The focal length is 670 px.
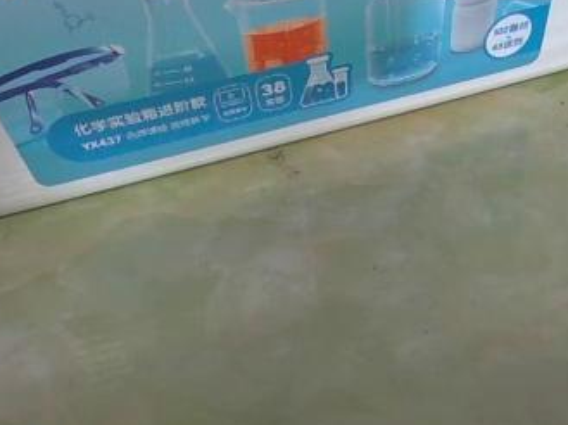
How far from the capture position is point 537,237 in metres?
0.208

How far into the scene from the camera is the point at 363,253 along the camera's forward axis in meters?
0.214

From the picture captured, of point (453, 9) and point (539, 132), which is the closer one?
point (453, 9)

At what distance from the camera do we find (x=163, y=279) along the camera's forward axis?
219 mm

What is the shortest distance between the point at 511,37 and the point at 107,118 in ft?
0.463

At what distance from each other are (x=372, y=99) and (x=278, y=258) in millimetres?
68

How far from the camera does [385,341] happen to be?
0.627 ft

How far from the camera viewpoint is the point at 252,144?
242 mm

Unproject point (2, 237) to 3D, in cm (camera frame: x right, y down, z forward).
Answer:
(-9.3, 0.8, 24.1)

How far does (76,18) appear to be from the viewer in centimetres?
19.0

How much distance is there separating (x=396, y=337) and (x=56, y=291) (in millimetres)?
107

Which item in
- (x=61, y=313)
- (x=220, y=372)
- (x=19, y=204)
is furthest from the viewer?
(x=19, y=204)

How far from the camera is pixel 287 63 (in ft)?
0.714

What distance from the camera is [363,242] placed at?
217mm

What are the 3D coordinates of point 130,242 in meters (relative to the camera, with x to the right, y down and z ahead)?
(-0.049, 0.010, 0.231)

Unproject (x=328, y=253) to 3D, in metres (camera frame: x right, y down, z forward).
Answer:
(0.015, 0.013, 0.216)

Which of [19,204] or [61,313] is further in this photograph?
[19,204]

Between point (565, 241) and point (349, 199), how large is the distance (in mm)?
73

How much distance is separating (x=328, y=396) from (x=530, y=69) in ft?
0.492

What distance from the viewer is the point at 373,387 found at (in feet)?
0.597

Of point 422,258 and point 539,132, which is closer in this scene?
point 422,258

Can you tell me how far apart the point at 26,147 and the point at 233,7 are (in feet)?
0.254

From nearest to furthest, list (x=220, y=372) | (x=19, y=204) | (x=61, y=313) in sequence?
1. (x=220, y=372)
2. (x=61, y=313)
3. (x=19, y=204)
